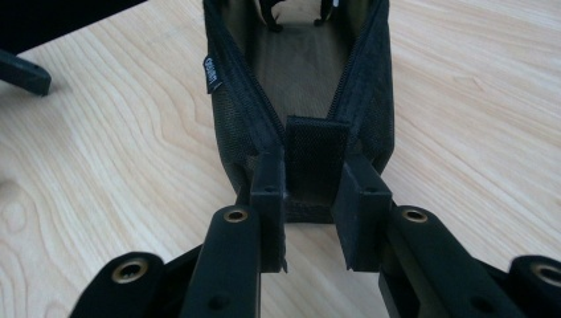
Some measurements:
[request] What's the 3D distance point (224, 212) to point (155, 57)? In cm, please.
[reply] Close to 22.6cm.
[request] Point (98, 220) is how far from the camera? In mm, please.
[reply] The camera is 162mm from point (98, 220).
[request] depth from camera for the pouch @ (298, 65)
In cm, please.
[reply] Its depth is about 21.8cm.
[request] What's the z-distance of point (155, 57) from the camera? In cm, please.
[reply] I'd say 25.1cm.
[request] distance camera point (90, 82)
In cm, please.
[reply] 23.7cm, roughly.
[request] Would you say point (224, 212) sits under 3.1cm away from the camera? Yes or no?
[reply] No
